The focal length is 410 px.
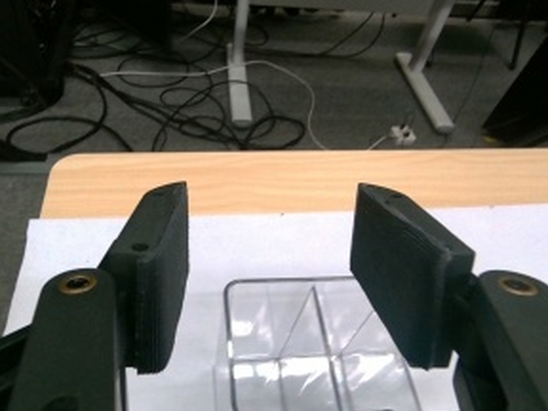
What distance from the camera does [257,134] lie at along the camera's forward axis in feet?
4.484

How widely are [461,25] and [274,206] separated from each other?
2.211m

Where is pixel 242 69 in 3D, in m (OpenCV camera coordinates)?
(-0.119, -0.506, 1.542)

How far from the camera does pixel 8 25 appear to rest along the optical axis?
3.472ft

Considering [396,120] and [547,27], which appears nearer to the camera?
[396,120]

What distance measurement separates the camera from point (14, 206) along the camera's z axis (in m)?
1.038

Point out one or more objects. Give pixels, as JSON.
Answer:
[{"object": "clear box", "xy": [326, 356]}]

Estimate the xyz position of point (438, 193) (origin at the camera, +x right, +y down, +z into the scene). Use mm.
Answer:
(164, -12, 427)

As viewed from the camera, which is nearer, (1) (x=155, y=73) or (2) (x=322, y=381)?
(2) (x=322, y=381)

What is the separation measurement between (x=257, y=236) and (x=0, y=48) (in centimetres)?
116.8

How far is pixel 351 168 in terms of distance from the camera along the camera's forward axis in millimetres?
431

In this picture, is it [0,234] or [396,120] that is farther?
[396,120]

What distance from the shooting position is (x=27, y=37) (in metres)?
1.091

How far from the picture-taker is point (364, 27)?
78.78 inches

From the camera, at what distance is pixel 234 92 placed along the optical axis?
4.749 feet

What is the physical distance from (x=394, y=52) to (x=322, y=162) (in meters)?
1.645

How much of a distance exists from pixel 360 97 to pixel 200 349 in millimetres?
1478

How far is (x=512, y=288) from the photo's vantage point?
0.073 m
